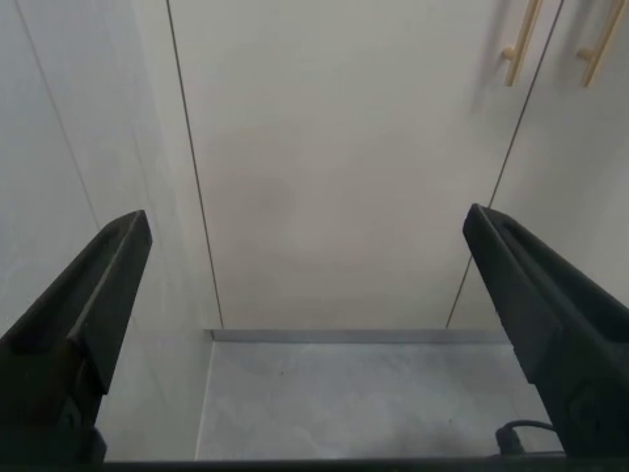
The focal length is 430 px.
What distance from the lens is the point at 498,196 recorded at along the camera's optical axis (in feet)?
1.989

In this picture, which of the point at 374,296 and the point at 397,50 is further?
the point at 374,296

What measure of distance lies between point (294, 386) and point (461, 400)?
0.299 meters

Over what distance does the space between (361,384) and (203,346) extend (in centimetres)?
29.4

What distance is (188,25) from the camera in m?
0.413

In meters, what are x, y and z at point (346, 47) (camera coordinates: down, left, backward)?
(-0.194, -0.032, -0.447)

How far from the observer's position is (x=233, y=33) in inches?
16.63

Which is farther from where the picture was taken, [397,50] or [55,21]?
[397,50]

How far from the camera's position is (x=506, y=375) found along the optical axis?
0.826m

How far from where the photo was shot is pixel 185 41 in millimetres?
424

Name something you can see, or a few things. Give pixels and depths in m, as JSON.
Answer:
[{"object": "floor", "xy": [332, 393], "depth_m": 0.770}]

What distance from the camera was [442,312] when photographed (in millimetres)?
762

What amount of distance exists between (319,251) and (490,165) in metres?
0.256

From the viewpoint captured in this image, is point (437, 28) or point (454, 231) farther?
point (454, 231)

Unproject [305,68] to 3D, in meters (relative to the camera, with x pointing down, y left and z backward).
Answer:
(-0.178, 0.010, -0.458)

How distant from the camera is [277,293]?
698mm

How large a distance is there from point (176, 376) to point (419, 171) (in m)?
0.418

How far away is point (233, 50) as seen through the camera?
0.435m
